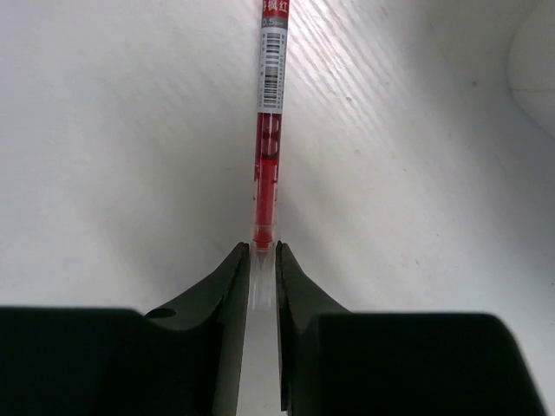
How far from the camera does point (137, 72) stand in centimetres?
14.2

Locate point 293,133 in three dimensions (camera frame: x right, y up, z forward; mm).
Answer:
(7, 35, 151)

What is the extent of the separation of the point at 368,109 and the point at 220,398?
12.5cm

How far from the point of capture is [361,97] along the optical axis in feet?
0.48

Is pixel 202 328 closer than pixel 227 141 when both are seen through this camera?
Yes

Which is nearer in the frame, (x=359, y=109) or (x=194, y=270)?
(x=359, y=109)

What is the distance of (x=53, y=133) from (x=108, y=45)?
0.05m

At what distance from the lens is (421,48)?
140 mm

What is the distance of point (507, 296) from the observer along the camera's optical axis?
181mm

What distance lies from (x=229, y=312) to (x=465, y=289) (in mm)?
150

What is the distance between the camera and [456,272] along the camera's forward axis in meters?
0.18

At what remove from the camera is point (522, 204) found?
0.16 metres

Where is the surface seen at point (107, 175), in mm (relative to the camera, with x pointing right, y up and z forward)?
(-79, 17, 156)

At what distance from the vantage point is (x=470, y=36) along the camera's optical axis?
0.456 ft

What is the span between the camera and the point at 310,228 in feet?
0.55

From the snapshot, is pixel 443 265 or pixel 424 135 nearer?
pixel 424 135

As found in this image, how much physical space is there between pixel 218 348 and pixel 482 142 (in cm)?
14.8

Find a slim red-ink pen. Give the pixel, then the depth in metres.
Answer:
(269, 130), 0.147 metres
